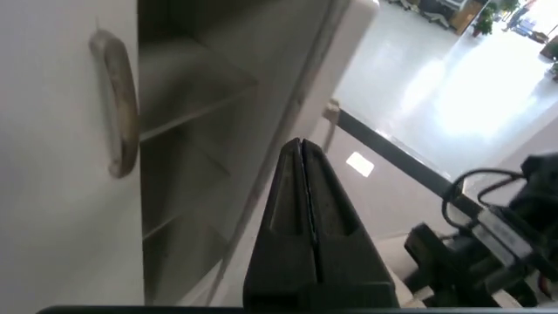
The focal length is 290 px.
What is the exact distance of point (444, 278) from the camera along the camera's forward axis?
26.7 cm

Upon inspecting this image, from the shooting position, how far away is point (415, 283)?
27.8 cm

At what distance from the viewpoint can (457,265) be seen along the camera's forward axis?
26.0cm

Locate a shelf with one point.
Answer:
(196,96)

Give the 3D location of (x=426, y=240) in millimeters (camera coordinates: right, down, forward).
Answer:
(150, 80, 287)

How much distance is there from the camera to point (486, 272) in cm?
25.0

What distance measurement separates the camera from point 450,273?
0.861ft

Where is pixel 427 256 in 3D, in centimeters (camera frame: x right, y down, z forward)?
(14.7, 9.5, 27.9)

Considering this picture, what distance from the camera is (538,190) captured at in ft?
0.872

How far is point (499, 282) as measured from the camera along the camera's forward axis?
0.249 metres

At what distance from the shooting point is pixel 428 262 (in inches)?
10.88

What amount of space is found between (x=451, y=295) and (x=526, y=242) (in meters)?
0.087
